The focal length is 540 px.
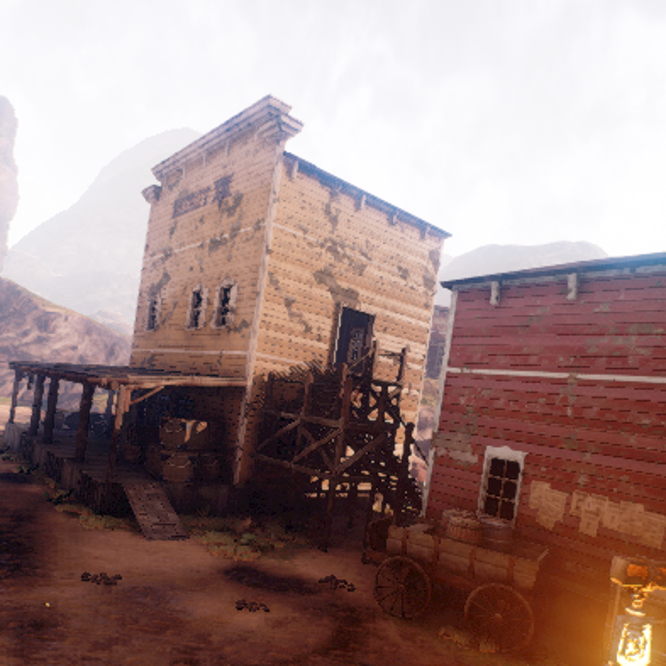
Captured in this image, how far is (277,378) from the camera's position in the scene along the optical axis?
673 inches

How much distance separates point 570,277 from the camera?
37.3ft

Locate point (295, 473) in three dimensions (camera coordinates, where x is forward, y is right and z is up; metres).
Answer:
(14.74, -1.06, -3.96)

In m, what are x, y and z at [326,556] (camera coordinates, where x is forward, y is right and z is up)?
(12.86, -0.18, -5.58)

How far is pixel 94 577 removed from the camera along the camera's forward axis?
9.32 metres

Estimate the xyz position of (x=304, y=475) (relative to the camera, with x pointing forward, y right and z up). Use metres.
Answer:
(17.72, -0.99, -4.82)

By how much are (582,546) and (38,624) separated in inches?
375

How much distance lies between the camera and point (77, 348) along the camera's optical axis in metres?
55.5

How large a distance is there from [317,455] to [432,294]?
26.8 feet

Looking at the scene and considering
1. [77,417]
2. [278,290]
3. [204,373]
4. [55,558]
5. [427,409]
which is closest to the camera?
[55,558]

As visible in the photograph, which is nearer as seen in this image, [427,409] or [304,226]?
[304,226]

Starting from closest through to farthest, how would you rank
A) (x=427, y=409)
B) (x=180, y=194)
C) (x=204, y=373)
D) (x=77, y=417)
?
(x=204, y=373), (x=180, y=194), (x=77, y=417), (x=427, y=409)

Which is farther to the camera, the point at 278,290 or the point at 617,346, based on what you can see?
the point at 278,290

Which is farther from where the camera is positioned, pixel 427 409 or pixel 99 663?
pixel 427 409

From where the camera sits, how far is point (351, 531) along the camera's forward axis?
633 inches

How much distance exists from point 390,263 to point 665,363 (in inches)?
460

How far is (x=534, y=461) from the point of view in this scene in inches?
440

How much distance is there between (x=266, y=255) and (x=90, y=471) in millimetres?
8165

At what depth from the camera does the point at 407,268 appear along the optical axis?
21.1 meters

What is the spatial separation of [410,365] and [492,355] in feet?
28.6

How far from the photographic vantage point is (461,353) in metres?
13.1

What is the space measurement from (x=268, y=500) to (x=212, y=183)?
11.6m

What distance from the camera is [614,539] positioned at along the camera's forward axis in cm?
971
